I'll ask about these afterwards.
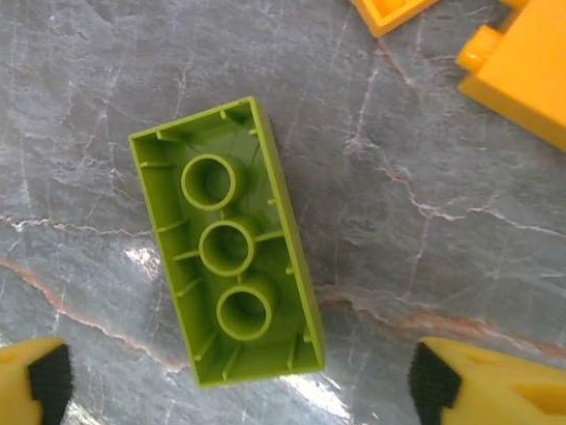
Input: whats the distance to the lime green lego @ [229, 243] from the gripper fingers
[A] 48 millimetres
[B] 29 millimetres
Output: B
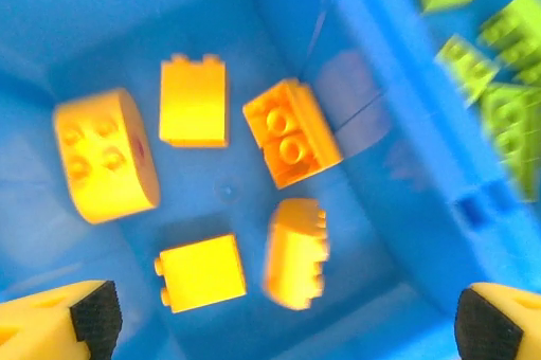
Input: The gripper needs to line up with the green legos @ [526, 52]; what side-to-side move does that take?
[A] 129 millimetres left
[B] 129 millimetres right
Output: B
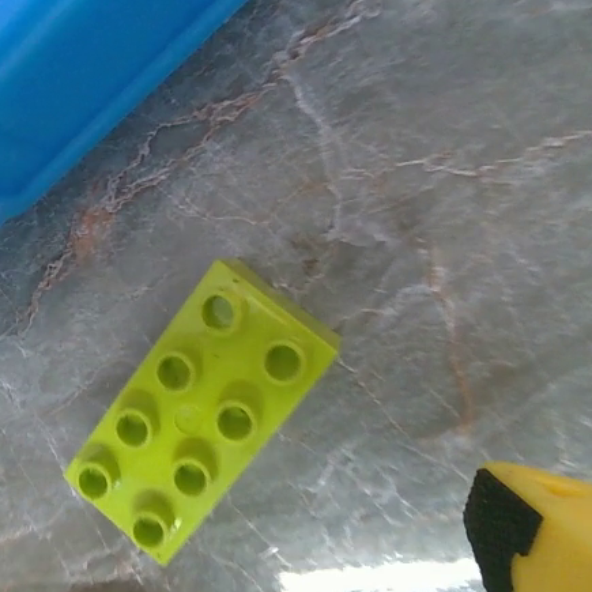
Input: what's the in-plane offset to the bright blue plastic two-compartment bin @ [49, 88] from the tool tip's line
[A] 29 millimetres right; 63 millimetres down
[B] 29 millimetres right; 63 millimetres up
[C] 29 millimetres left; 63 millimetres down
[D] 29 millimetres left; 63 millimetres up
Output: D
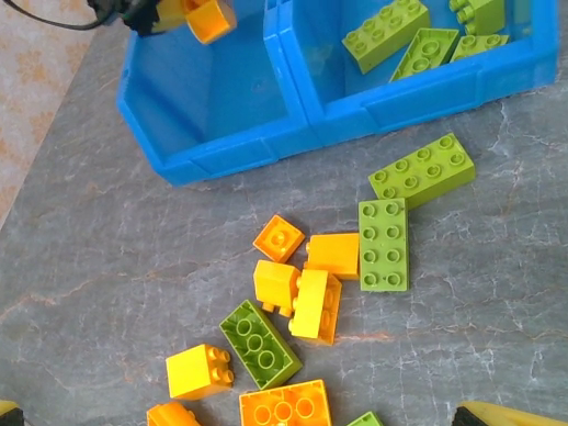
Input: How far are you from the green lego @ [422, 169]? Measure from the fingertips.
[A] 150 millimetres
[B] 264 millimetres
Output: B
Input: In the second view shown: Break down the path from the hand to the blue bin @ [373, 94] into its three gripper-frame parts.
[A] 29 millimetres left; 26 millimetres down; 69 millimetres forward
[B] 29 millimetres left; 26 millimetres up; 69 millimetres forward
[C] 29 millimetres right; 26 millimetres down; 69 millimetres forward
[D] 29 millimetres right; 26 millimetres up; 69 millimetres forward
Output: D
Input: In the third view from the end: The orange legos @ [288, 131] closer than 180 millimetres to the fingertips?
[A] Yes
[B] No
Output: A
